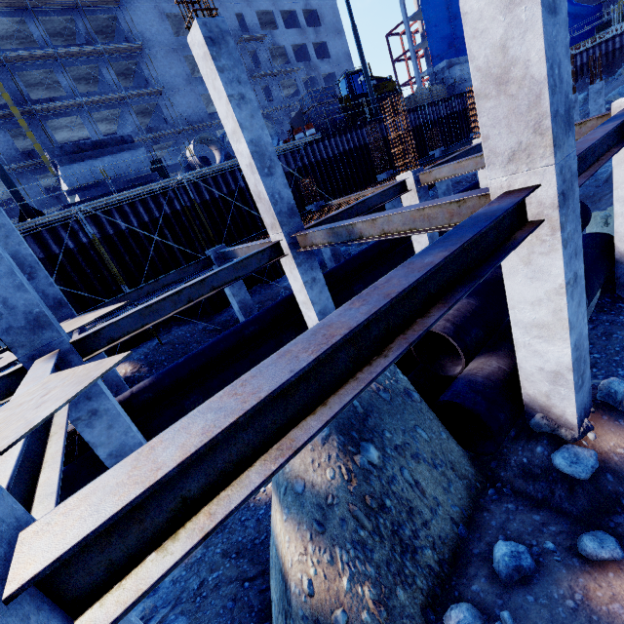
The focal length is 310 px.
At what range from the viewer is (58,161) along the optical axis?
14625mm

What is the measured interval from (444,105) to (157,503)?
32015 millimetres

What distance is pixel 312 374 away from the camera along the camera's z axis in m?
1.78

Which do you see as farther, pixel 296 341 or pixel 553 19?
pixel 553 19

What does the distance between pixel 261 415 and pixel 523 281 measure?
3528 mm

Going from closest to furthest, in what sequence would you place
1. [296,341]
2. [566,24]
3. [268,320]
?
[296,341] → [566,24] → [268,320]

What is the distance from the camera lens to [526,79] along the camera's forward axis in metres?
2.77

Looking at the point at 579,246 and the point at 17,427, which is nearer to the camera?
the point at 17,427

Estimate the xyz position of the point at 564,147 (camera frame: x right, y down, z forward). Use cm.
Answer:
(243, -158, 301)

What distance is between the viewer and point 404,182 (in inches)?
378

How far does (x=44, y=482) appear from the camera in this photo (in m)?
2.18

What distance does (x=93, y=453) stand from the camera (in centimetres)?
707

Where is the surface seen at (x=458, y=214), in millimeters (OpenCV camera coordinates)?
(1944, -1285, 4133)

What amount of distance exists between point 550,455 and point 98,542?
5021 mm

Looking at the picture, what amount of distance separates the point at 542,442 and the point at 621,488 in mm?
827

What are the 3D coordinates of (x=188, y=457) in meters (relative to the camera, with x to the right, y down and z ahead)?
(-0.50, 0.59, 1.25)

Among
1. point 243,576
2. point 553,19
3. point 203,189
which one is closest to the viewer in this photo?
point 553,19

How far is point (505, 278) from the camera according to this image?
3789 millimetres

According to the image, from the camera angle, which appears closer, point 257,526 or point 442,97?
point 257,526

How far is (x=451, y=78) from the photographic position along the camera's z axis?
26.4m

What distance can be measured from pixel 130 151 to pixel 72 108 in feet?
74.5

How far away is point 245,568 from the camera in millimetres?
4883

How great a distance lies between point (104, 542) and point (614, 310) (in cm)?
941
